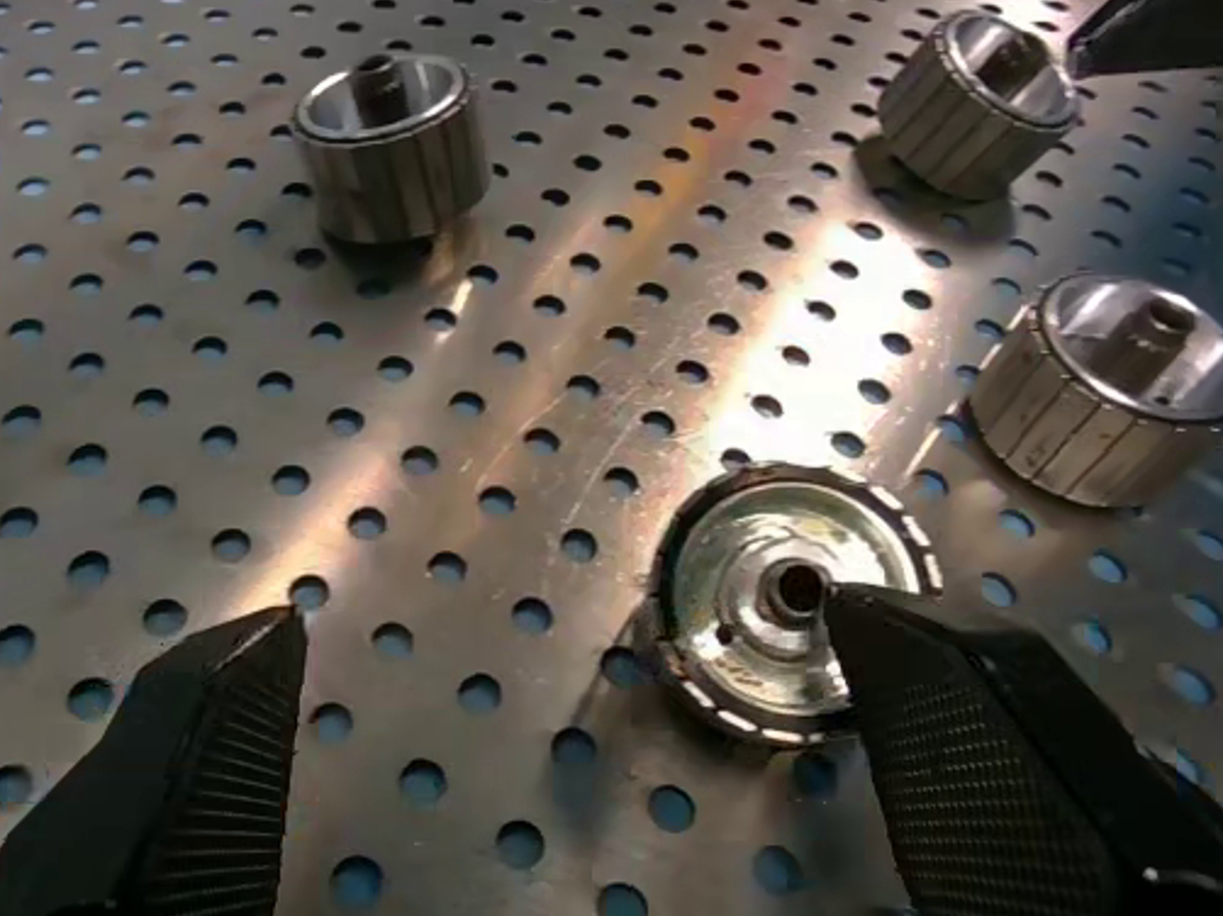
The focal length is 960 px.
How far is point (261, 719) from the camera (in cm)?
9.3
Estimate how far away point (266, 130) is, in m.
0.211
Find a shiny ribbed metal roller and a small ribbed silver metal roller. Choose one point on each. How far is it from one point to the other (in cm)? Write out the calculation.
Shiny ribbed metal roller: at (386, 130), depth: about 17.1 cm
Small ribbed silver metal roller: at (1117, 381), depth: about 15.1 cm
Offset in the image plane: about 12.8 cm
Depth offset = 17.1 - 15.1 = 2.0 cm
Distance = sqrt(offset in the image plane^2 + depth offset^2) = sqrt(12.8^2 + 2.0^2) = 13.0 cm
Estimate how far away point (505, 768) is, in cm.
12.9
